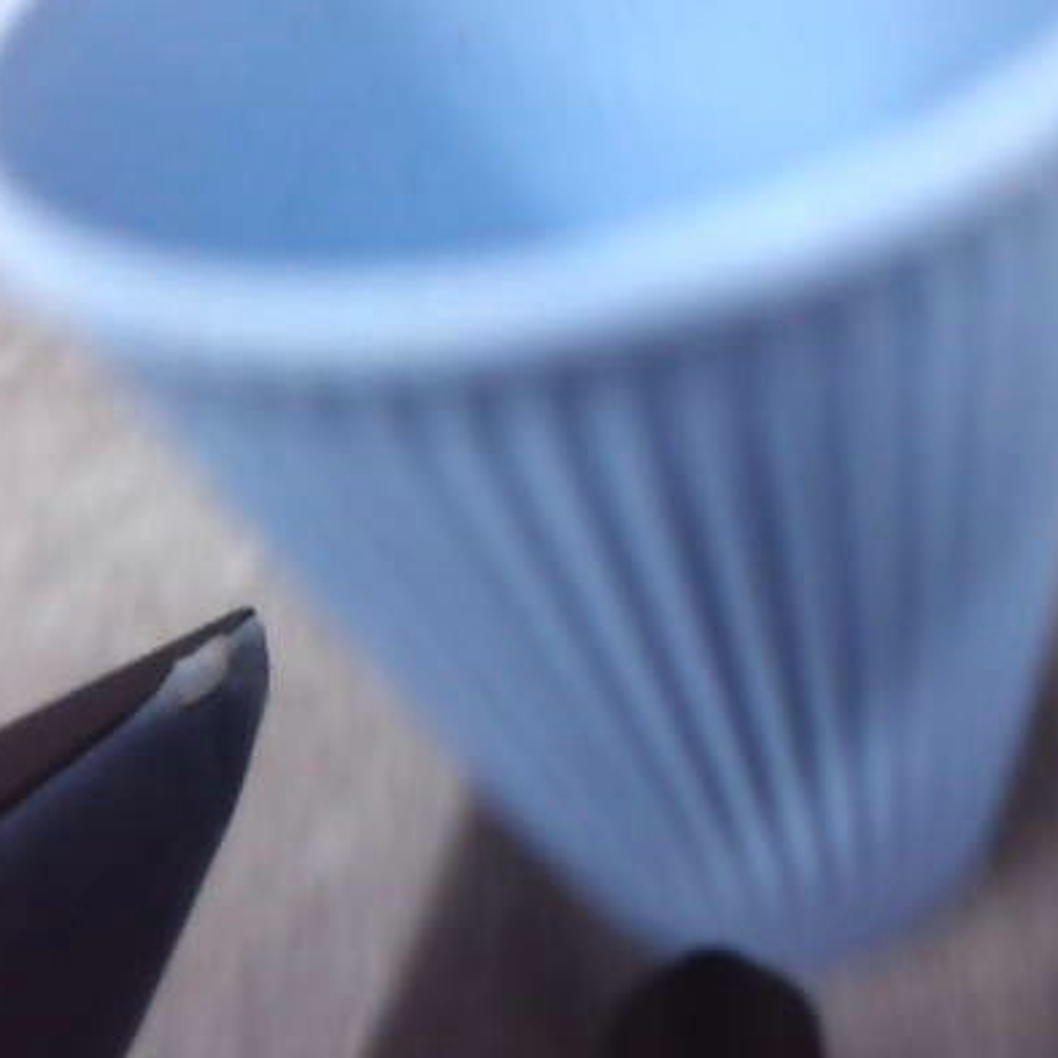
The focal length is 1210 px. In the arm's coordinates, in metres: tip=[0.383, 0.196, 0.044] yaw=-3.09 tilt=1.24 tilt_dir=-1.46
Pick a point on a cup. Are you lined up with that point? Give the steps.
Cup: at (622, 303)
Spot straight below the gripper: (725, 785)
Offset right in the image ≈ 0.007 m (measured parallel to the ground, though from here the point appears left of the landing spot)
Offset up in the image ≈ -0.042 m (measured parallel to the ground, though from here the point appears above the landing spot)
Image right, in the arm's axes = (cos(yaw), sin(yaw)) = (cos(-3.09), sin(-3.09)) = (-0.999, -0.052)
Image up, in the arm's axes = (-sin(yaw), cos(yaw)) = (0.052, -0.999)
Move = offset right · image right + offset up · image up = 0.007 · (-0.999, -0.052) + (-0.042) · (0.052, -0.999) = (-0.009, 0.042) m
Target = tip + move = (0.383, 0.196) + (-0.009, 0.042) = (0.374, 0.238) m
Distance to move = √((-0.009)² + 0.042²) = 0.043 m
Lined up (within 0.02 m)? 0.043 ≥ 0.02, so no
